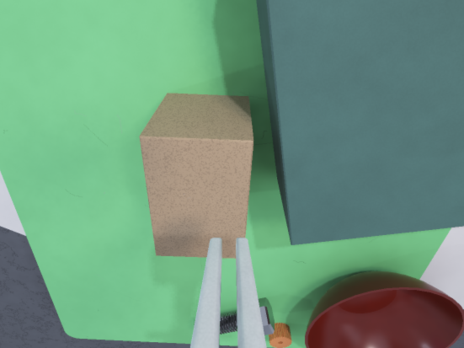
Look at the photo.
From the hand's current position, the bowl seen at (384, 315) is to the right.
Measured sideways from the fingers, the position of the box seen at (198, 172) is 0.017 metres to the left.
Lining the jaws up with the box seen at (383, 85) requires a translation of 0.071 metres to the right and 0.056 metres up.
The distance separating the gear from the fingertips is 0.297 metres.
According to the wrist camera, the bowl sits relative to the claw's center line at 0.242 metres down.
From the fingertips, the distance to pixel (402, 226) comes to 0.118 metres.
